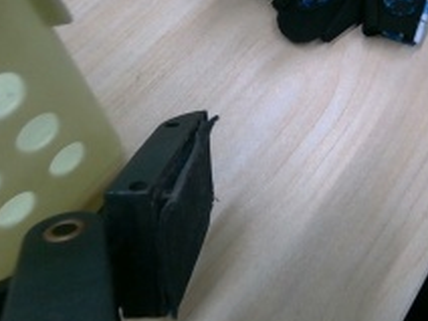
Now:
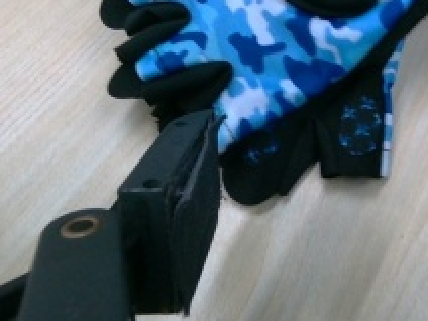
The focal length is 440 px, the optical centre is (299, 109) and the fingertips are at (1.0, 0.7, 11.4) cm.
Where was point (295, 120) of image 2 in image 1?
out of view
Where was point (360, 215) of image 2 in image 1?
[391, 72]
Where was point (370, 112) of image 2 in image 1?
out of view
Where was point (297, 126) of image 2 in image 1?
out of view
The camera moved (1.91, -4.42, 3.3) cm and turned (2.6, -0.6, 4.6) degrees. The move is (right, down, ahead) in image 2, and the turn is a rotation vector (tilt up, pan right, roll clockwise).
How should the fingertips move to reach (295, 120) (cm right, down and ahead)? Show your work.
Match in image 1: out of view, so can't triangulate
Depth by eye: about 13.3 cm
Right of the camera = (x - centre x) * depth / focal length = (295 - 299) * 13.3 / 440 = -0.1 cm
Down from the camera = (y - centre y) * depth / focal length = (120 - 109) * 13.3 / 440 = 0.3 cm
Offset = (right, down, depth) - fingertips = (-0.1, 0.3, 13.3) - (1.0, 0.7, 11.4) = (-1.1, -0.4, 1.9) cm
If I closed now, would that point be between the fingertips? no
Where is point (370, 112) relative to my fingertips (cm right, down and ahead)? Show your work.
Match in image 1: out of view, so can't triangulate
Depth by eye: about 13.3 cm
Right of the camera = (x - centre x) * depth / focal length = (370 - 299) * 13.3 / 440 = 2.1 cm
Down from the camera = (y - centre y) * depth / focal length = (112 - 109) * 13.3 / 440 = 0.1 cm
Offset = (right, down, depth) - fingertips = (2.1, 0.1, 13.3) - (1.0, 0.7, 11.4) = (1.1, -0.6, 1.9) cm
If I closed now, would that point be between the fingertips? no
